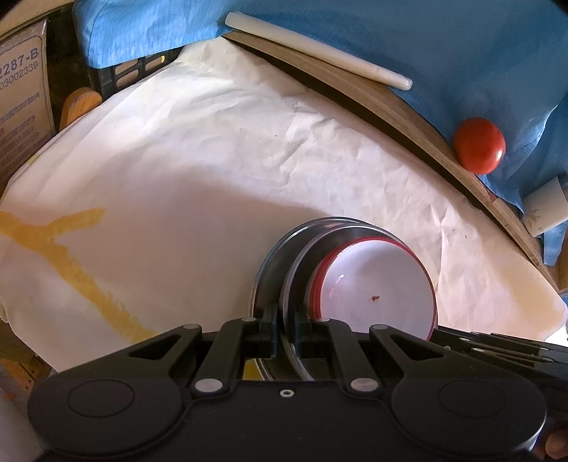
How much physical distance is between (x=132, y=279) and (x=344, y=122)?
29.4 cm

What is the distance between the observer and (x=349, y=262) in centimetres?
17.4

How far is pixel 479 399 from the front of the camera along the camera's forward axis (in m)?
0.044

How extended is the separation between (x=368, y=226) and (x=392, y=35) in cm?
25.0

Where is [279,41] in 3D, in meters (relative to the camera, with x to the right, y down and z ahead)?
(-0.010, -0.230, 0.237)

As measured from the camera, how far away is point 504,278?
32.3 centimetres

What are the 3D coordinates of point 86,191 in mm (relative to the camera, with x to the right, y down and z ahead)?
(-170, -45, 173)

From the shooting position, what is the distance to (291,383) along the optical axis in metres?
0.061

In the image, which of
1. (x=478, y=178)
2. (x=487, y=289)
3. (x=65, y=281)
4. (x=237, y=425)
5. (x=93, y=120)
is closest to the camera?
(x=237, y=425)

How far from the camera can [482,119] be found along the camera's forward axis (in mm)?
232

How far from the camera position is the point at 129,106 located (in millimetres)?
202

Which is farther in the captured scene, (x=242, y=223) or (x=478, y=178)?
(x=478, y=178)

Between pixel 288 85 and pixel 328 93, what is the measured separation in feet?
0.174

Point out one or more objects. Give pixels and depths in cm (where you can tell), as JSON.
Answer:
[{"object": "white cup", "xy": [545, 206]}, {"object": "white paper", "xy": [178, 160], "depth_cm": 22.1}, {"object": "yellow stain", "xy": [63, 258], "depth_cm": 15.1}]

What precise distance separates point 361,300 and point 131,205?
0.193 m

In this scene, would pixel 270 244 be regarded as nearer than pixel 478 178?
Yes

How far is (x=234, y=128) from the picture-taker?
260mm

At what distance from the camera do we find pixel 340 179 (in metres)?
0.281
